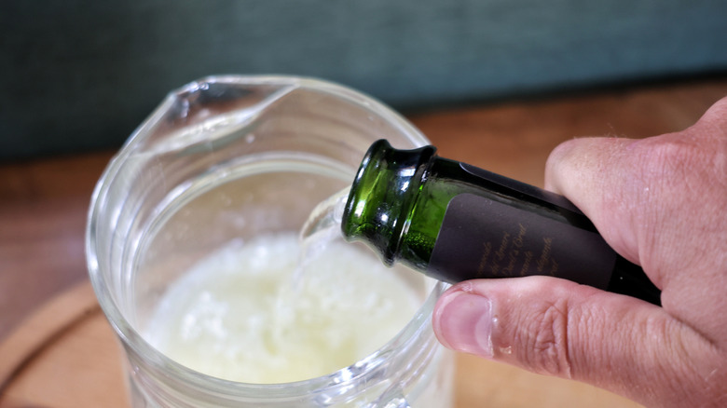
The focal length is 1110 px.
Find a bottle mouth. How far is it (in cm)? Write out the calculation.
Location: (384, 197)
Edges: (366, 243), (402, 150)
Span in the image = sqrt((402 - 366)^2 + (243 - 150)^2) = 100 px
Physical span: about 2.9 cm
Distance from the camera = focal length * physical span / span in the image = 1110 * 2.9 / 100 = 32.2 cm
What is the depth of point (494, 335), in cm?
33.0
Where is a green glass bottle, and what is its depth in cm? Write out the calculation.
Location: (475, 224)
Edges: (352, 190), (660, 293)
Span in the image = sqrt((660 - 352)^2 + (293 - 190)^2) = 325 px
Physical span: about 9.3 cm
Distance from the camera = focal length * physical span / span in the image = 1110 * 9.3 / 325 = 31.8 cm
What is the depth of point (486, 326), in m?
0.33
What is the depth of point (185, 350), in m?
0.41
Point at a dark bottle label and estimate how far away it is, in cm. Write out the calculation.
Location: (514, 246)
Edges: (438, 235), (615, 259)
Span in the image = sqrt((615 - 438)^2 + (259 - 235)^2) = 179 px
Physical span: about 5.1 cm
Distance from the camera = focal length * physical span / span in the image = 1110 * 5.1 / 179 = 31.6 cm
